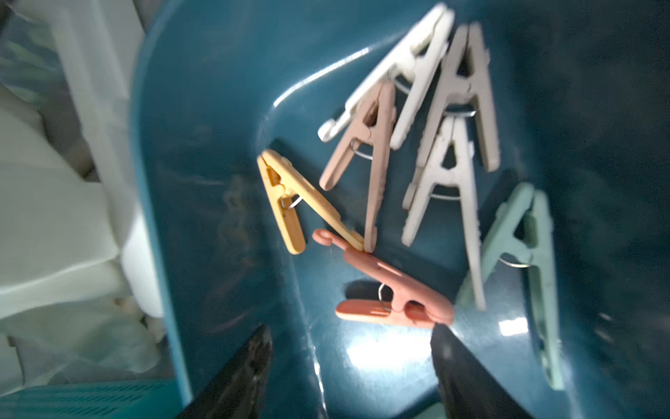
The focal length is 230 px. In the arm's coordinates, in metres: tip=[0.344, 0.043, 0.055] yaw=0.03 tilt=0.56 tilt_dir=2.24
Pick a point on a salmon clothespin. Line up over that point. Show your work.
Salmon clothespin: pixel (394, 301)
Where the gripper would land: (368, 305)
Error right in the picture ~ 0.015 m
Error up in the picture ~ 0.007 m
Picture right, in the arm's axes = (cos(yaw), sin(yaw)) = (cos(0.03), sin(0.03)) = (1.000, 0.030)
Picture up, in the arm's axes = (-sin(yaw), cos(yaw)) = (-0.030, 1.000)
Move = error right * picture right + error up * picture up = 0.015 * (1.000, 0.030) + 0.007 * (-0.030, 1.000) = (0.015, 0.007) m
Target = tip + move = (0.344, 0.043) + (0.015, 0.007) = (0.359, 0.050) m
Distance to move = sqrt(0.015**2 + 0.007**2) = 0.017 m
Lined up to begin with (within 0.02 m)? 0.017 < 0.02, so yes
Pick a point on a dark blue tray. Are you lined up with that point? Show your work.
Dark blue tray: pixel (202, 145)
Where the gripper would land: (368, 305)
Error right in the picture ~ -0.079 m
Error up in the picture ~ 0.078 m
Picture right, in the arm's axes = (cos(yaw), sin(yaw)) = (cos(0.03), sin(0.03)) = (1.000, 0.030)
Picture up, in the arm's axes = (-sin(yaw), cos(yaw)) = (-0.030, 1.000)
Move = error right * picture right + error up * picture up = -0.079 * (1.000, 0.030) + 0.078 * (-0.030, 1.000) = (-0.081, 0.076) m
Target = tip + move = (0.344, 0.043) + (-0.081, 0.076) = (0.263, 0.119) m
Distance to move = sqrt((-0.081)**2 + 0.076**2) = 0.111 m
Lined up (within 0.02 m)? 0.111 >= 0.02, so no
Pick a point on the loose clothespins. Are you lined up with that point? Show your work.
Loose clothespins: pixel (443, 145)
Where the gripper would land: (368, 305)
Error right in the picture ~ 0.036 m
Error up in the picture ~ 0.075 m
Picture right, in the arm's axes = (cos(yaw), sin(yaw)) = (cos(0.03), sin(0.03)) = (1.000, 0.030)
Picture up, in the arm's axes = (-sin(yaw), cos(yaw)) = (-0.030, 1.000)
Move = error right * picture right + error up * picture up = 0.036 * (1.000, 0.030) + 0.075 * (-0.030, 1.000) = (0.034, 0.076) m
Target = tip + move = (0.344, 0.043) + (0.034, 0.076) = (0.378, 0.119) m
Distance to move = sqrt(0.034**2 + 0.076**2) = 0.083 m
Lined up (within 0.02 m)? 0.083 >= 0.02, so no
